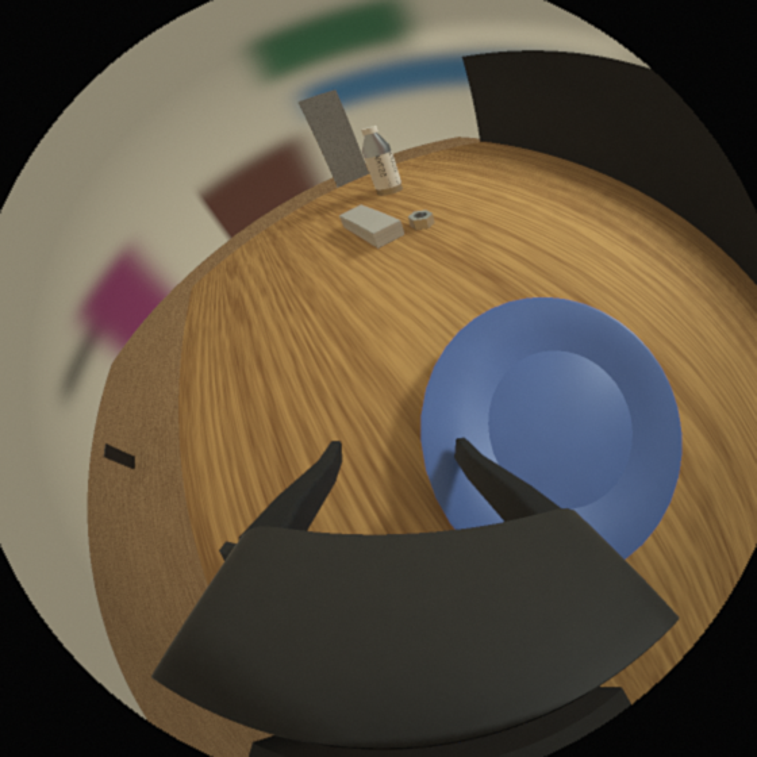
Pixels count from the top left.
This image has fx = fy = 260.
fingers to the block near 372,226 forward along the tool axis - 0.192 metres
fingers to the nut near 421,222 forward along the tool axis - 0.194 metres
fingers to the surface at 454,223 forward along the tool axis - 0.194 metres
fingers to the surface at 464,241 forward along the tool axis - 0.160 metres
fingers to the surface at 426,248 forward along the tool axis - 0.170 metres
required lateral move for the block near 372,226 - Left
